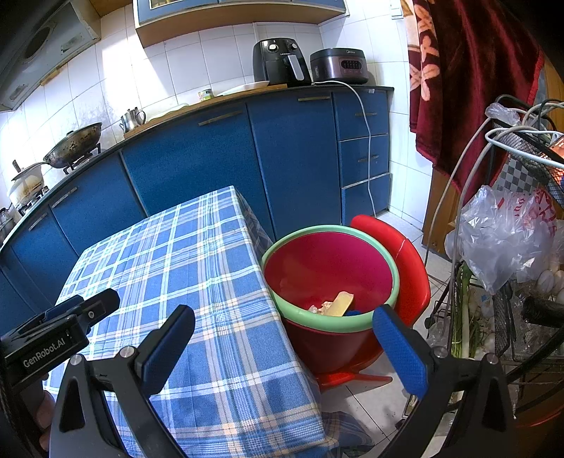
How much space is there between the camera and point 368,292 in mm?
432

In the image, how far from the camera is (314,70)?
0.830 m

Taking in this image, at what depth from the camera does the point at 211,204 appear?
48.9cm

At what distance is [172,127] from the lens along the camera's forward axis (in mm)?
564

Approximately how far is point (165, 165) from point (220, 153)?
7.88 inches

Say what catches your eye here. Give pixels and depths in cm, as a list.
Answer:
- red stool [411,268]: 34.3 cm

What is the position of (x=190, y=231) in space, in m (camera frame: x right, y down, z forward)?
(-0.188, -0.025, 0.412)

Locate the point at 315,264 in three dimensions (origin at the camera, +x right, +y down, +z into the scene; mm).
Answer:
(74, 45, 482)

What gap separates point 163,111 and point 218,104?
1.868 ft

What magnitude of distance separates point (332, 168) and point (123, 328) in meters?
0.968

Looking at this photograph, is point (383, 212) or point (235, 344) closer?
point (235, 344)

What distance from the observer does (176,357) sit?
0.079 meters

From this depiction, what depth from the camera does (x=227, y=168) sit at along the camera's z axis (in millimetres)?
732

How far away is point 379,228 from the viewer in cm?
43.1

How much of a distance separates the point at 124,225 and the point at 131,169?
8.45 inches

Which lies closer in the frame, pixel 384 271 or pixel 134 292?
pixel 134 292

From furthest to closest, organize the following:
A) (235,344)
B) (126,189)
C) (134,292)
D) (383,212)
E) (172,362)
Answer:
(383,212) → (126,189) → (134,292) → (235,344) → (172,362)

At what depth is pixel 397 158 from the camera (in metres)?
1.026
